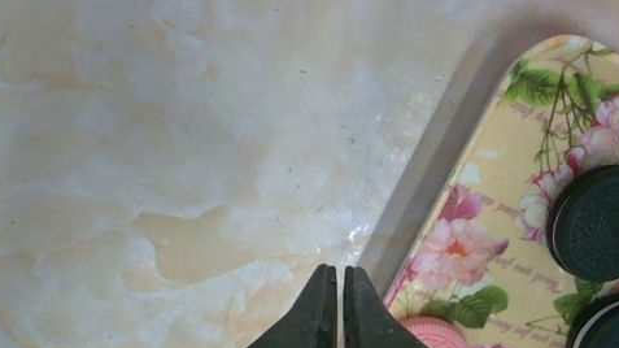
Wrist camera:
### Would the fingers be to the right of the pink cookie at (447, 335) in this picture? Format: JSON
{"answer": false}

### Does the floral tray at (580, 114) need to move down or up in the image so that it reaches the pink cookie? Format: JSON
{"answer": "down"}

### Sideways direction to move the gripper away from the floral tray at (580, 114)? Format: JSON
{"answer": "left"}

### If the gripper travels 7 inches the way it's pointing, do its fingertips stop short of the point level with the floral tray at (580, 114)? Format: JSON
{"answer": false}

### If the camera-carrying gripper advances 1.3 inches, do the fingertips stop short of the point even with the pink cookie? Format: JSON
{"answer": false}

